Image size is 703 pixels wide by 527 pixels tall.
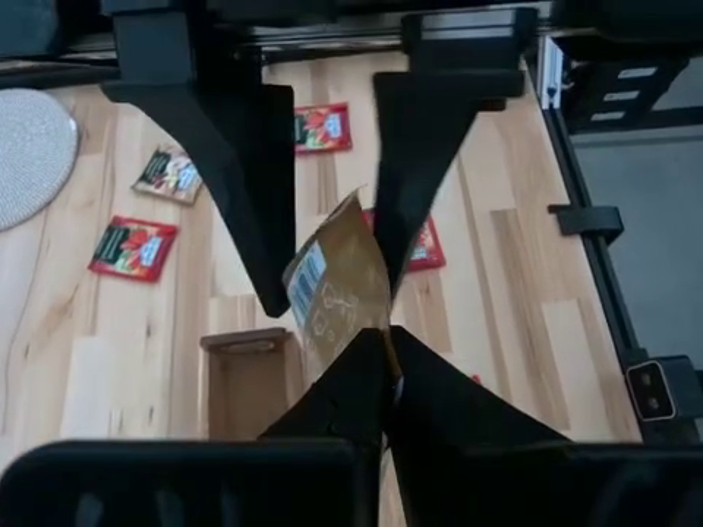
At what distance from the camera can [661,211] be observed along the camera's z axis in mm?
1364

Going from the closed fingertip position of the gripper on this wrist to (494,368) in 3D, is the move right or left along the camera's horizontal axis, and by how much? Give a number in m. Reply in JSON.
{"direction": "right", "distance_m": 0.117}

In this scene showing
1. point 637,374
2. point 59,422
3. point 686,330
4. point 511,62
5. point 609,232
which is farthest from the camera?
point 686,330

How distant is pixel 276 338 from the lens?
1.237ft

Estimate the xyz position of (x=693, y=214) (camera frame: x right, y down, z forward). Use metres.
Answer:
(0.968, -0.139, 1.354)

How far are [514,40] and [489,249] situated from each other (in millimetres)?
379

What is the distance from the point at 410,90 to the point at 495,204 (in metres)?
0.41

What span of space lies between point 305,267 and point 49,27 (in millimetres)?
86

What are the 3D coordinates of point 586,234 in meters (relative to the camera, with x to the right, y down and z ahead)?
(0.227, -0.027, 0.463)

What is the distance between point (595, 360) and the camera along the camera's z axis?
0.41m

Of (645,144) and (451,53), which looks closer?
(451,53)

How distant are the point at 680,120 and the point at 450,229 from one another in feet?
4.75

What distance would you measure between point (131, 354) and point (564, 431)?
38.7 cm

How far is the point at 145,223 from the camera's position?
0.49 meters

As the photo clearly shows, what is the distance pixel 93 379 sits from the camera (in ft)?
1.40

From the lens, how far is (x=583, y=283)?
1.461ft

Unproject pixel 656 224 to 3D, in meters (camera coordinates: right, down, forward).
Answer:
(0.860, -0.109, 1.347)

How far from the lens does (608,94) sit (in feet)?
2.19

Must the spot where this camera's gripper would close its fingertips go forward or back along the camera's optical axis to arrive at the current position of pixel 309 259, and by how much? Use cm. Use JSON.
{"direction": "forward", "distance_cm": 2.5}

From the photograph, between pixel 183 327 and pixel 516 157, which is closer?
pixel 183 327

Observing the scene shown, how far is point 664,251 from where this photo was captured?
1.31 m

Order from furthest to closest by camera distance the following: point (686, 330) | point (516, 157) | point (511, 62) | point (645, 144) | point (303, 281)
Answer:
point (645, 144), point (686, 330), point (516, 157), point (303, 281), point (511, 62)

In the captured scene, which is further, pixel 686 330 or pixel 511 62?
pixel 686 330

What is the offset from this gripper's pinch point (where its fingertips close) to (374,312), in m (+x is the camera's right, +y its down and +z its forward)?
(-0.002, -0.008, 0.003)

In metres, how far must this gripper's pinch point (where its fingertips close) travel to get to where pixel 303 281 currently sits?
0.04

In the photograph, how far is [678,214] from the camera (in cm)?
135.7

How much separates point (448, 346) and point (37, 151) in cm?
49.6
